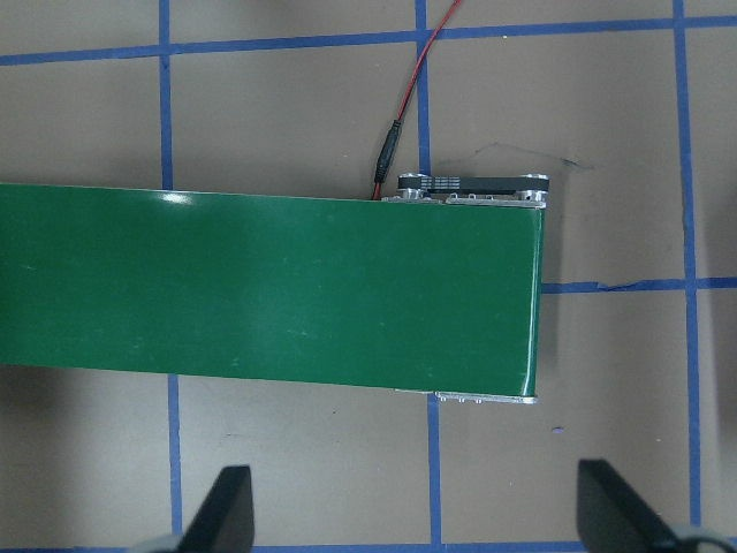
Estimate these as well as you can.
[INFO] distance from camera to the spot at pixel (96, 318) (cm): 43.7
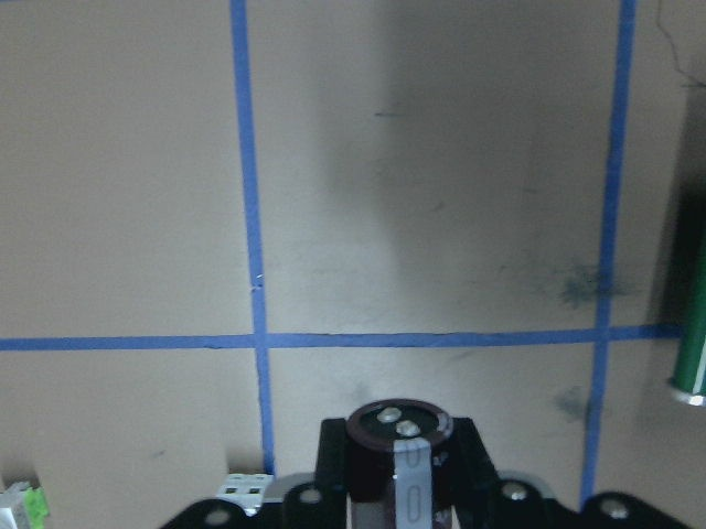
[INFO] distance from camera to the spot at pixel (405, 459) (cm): 13.8
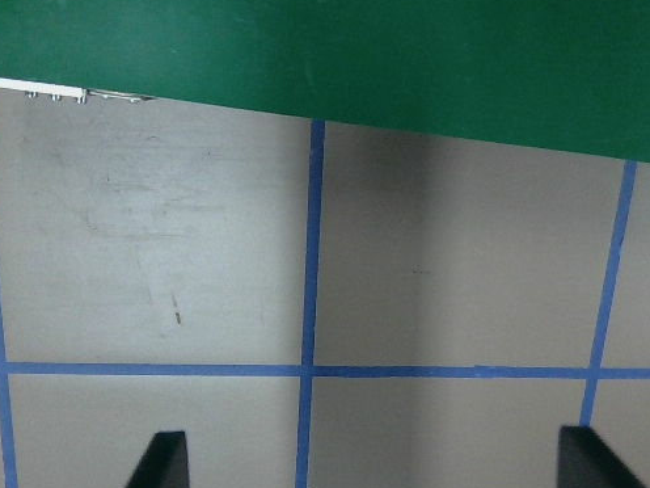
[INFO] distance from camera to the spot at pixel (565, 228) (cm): 48.2
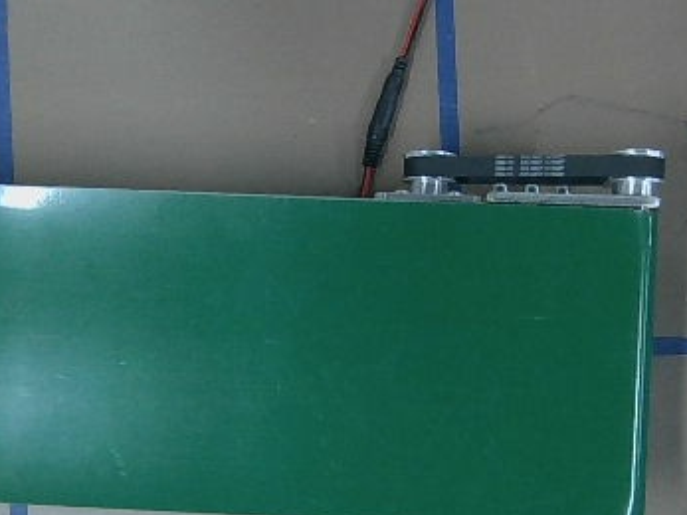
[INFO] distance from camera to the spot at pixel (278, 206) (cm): 43.5
